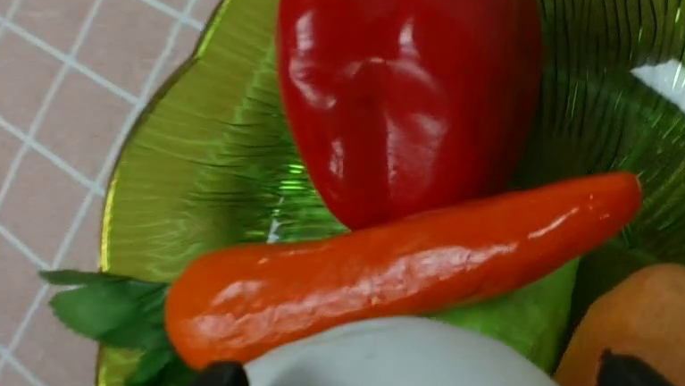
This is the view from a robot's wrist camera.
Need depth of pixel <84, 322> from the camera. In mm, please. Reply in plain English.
The distance from the camera to pixel <84, 322> is 262 mm.
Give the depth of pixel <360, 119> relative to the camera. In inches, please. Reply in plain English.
From the viewpoint of this photo, pixel <360, 119> is 8.7 in away.
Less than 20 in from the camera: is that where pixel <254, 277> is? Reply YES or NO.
YES.
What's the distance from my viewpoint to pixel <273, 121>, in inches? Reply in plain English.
From where the picture was taken, pixel <273, 121> is about 11.9 in away.
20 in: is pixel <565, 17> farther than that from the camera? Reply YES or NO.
NO.
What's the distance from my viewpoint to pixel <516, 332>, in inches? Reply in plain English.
Pixel <516, 332> lies at roughly 8.0 in from the camera.
